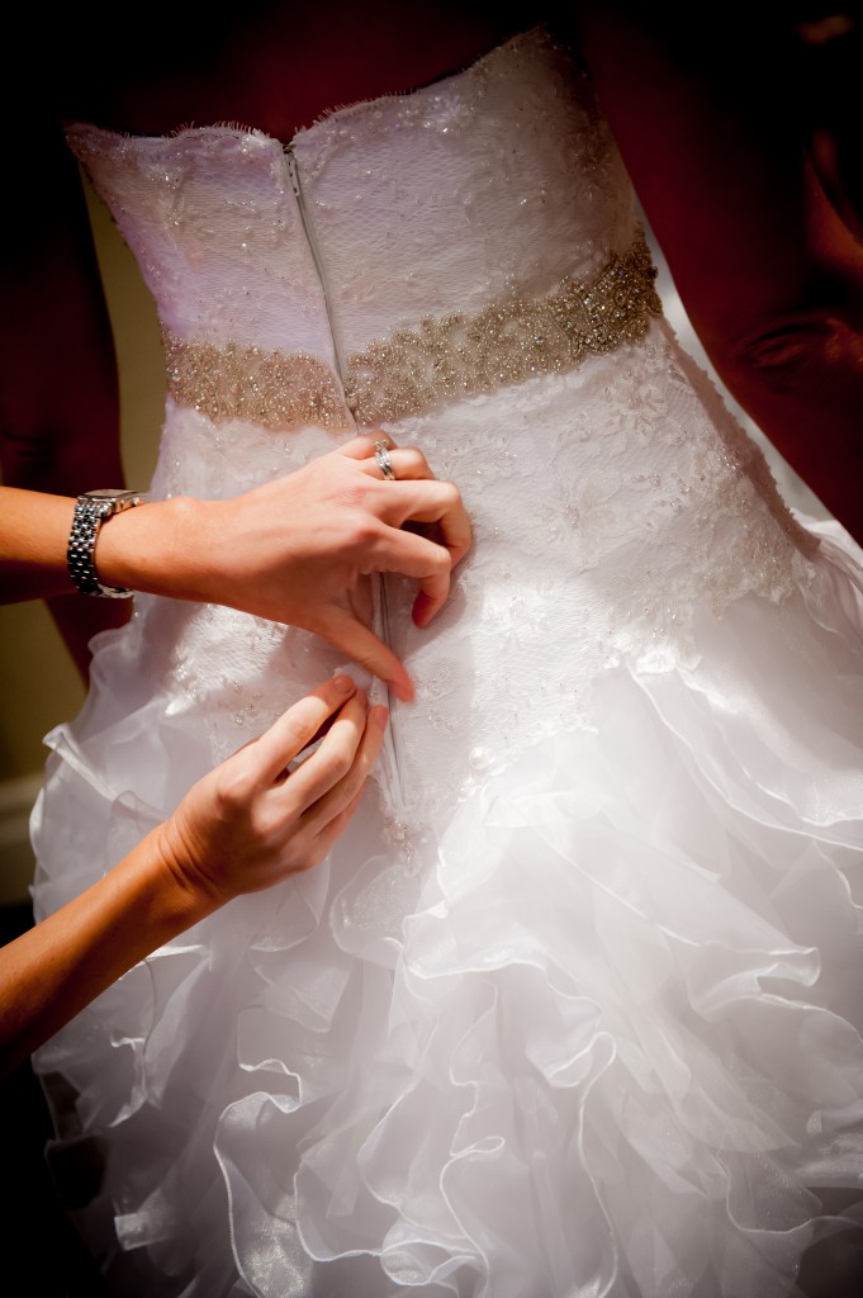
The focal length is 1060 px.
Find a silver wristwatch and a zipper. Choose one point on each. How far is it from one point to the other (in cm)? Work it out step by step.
Silver wristwatch: pixel (89, 535), depth ≈ 54.1 cm
Zipper: pixel (375, 581), depth ≈ 51.7 cm
Difference across the image ≈ 15.0 cm
Depth difference = 54.1 − 51.7 = 2.4 cm
Straight-line distance = √(difference across the image² + depth difference²) = √(15.0² + 2.4²) = 15.2 cm
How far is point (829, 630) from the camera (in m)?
0.537
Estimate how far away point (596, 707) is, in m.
0.495
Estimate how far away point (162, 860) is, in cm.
49.2
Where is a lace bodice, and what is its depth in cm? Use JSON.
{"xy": [465, 368], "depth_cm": 51.5}
